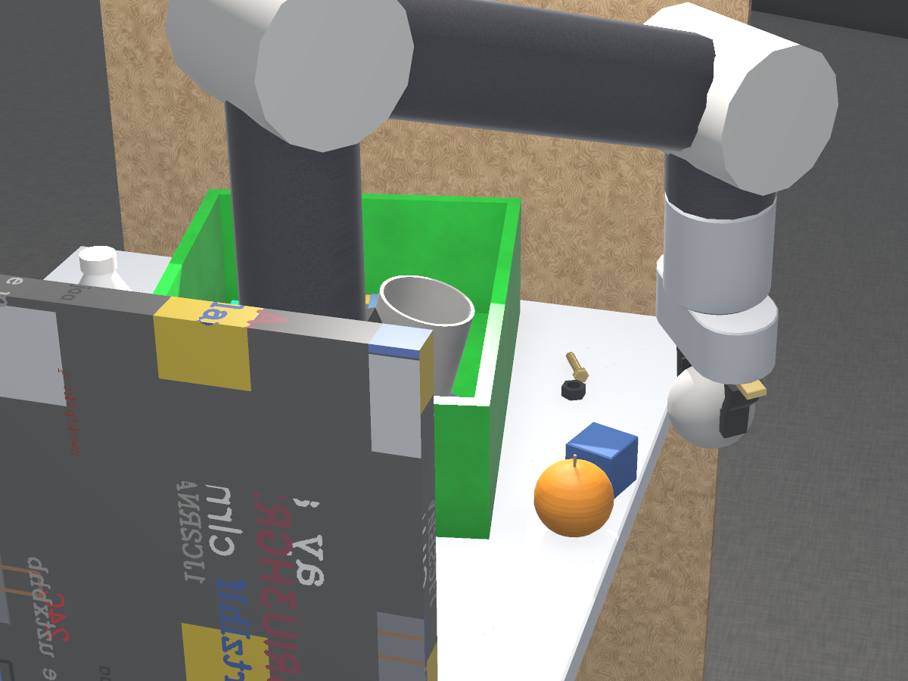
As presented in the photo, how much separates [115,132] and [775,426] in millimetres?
1241

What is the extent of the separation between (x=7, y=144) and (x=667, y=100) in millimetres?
2982

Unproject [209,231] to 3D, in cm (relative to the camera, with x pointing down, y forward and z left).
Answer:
(-10.2, 172.3, 22.8)

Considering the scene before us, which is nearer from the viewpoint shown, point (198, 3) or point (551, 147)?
point (198, 3)

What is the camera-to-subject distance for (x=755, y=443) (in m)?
2.78

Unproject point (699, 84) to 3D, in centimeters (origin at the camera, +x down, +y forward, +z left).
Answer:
(-15.8, 113.3, -15.1)

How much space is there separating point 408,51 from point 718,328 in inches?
13.56

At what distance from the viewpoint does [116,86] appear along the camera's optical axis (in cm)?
198.1

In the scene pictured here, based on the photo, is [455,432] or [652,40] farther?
[455,432]

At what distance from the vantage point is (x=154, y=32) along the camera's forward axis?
1938mm

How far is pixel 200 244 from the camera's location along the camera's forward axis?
5.525 ft

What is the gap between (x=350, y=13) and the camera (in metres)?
0.97

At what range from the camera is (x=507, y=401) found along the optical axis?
163.1cm

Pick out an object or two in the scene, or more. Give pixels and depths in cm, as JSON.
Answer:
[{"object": "nut", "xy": [573, 390], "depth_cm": 163.7}]

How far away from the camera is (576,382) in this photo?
5.414 feet

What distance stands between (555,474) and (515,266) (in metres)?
0.31

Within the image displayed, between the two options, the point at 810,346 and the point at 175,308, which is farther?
the point at 810,346

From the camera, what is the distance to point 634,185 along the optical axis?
1862mm
